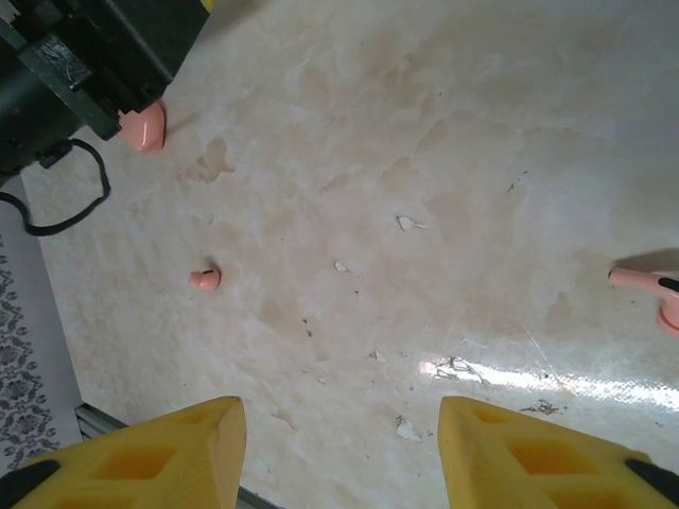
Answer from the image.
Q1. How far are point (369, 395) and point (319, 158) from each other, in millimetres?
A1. About 138mm.

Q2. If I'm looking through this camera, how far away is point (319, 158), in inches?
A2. About 9.0in from the camera.

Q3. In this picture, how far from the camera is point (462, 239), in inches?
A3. Depth: 7.3in.

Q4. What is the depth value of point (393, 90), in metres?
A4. Around 0.191m.

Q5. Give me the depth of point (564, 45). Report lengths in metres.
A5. Looks like 0.144m.

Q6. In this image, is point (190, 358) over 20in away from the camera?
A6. no

